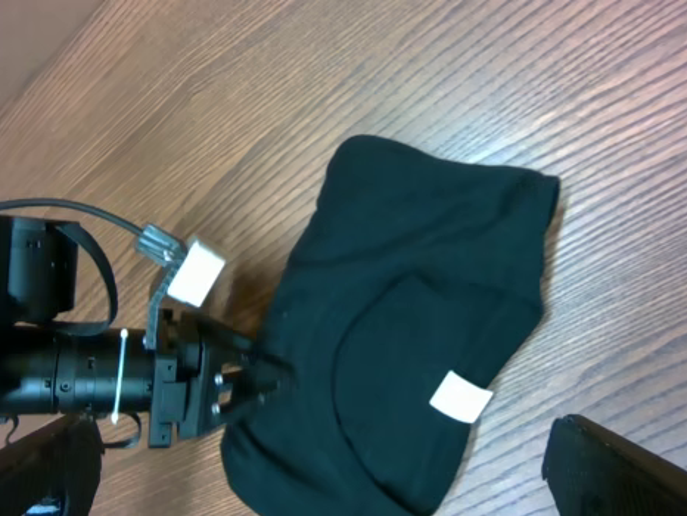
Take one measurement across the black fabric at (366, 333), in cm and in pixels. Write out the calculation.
Actual size ~ 16.9 cm
Opposite edges: (275, 298), (489, 382)
Size in pixels = sqrt((489 - 275)**2 + (382 - 298)**2) = 230 px
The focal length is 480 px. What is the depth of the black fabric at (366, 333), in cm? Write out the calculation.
Distance = focal length * actual size / size in pixels = 480 * 16.9 / 230 = 35.3 cm
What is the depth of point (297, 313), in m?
0.372
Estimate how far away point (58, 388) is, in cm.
28.3
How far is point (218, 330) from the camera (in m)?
0.351
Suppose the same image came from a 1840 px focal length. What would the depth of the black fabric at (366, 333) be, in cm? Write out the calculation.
Distance = focal length * actual size / size in pixels = 1840 * 16.9 / 230 = 135.2 cm
